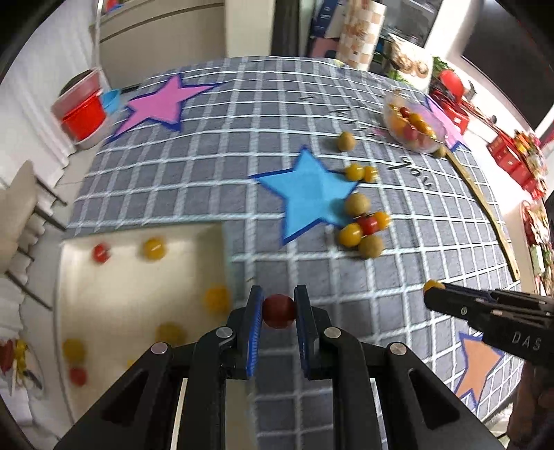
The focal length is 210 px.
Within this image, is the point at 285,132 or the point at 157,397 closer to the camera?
the point at 157,397

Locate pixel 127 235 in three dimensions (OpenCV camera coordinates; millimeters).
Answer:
(-148, -1, 172)

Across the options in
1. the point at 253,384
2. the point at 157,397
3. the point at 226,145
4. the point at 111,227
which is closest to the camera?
the point at 157,397

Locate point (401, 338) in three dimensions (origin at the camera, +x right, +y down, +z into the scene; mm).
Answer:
(126, 105, 175)

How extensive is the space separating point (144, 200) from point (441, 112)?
66.4 centimetres

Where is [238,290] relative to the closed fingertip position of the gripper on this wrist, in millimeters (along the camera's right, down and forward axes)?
(-36, 14, 56)

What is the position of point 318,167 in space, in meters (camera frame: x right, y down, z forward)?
(0.048, -0.084, 0.249)

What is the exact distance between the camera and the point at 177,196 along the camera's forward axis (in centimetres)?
22.0

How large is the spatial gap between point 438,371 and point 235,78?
22.50 inches

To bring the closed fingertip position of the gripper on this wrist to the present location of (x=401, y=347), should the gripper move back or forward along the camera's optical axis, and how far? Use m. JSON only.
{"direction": "back", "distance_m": 0.066}

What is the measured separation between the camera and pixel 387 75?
0.963 metres

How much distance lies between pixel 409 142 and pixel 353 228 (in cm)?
20.4

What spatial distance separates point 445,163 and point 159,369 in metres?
0.459

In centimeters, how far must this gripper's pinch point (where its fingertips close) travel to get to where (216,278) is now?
8.0

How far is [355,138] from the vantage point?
277mm

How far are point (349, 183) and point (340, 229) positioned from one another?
2.57 inches

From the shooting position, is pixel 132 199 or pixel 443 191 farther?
pixel 443 191

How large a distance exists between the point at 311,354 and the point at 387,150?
1.011ft

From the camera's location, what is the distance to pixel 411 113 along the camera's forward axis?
0.286m

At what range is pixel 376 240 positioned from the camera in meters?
0.193

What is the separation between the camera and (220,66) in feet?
1.145

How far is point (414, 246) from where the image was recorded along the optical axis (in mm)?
217

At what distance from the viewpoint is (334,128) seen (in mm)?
281

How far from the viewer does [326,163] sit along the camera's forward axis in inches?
9.93

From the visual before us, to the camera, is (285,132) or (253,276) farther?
(285,132)

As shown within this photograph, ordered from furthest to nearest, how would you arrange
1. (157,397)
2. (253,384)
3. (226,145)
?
(226,145) > (253,384) > (157,397)

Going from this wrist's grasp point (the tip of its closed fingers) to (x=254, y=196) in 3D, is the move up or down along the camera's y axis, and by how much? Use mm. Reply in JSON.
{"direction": "up", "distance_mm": 77}
